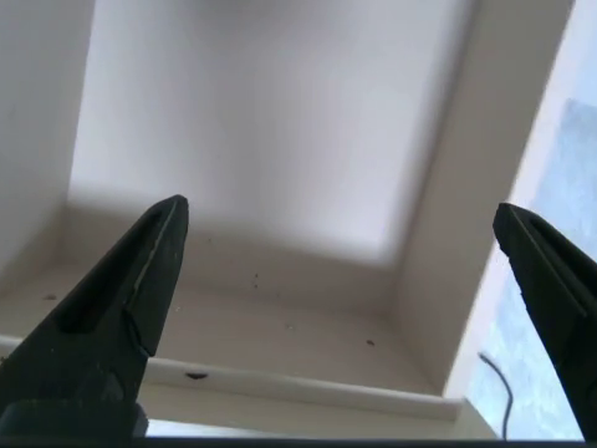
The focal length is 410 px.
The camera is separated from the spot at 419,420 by 27.4 centimetres.
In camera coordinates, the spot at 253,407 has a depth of 25.0 centimetres.
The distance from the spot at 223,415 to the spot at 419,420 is 13.4 centimetres.
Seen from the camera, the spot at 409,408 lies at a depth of 27.5 centimetres.
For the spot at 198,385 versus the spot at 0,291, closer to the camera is the spot at 198,385.
